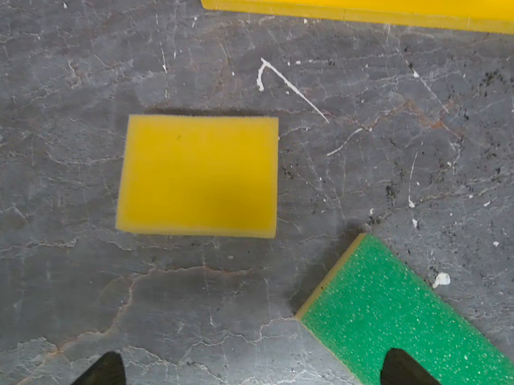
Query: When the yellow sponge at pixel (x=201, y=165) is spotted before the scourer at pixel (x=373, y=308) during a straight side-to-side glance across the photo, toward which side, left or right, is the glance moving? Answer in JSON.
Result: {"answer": "right"}
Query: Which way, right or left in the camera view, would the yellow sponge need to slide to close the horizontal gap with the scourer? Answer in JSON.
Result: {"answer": "right"}
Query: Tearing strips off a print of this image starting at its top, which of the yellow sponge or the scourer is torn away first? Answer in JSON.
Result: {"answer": "the yellow sponge"}
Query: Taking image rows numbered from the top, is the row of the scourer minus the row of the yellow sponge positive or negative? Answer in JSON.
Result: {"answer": "positive"}
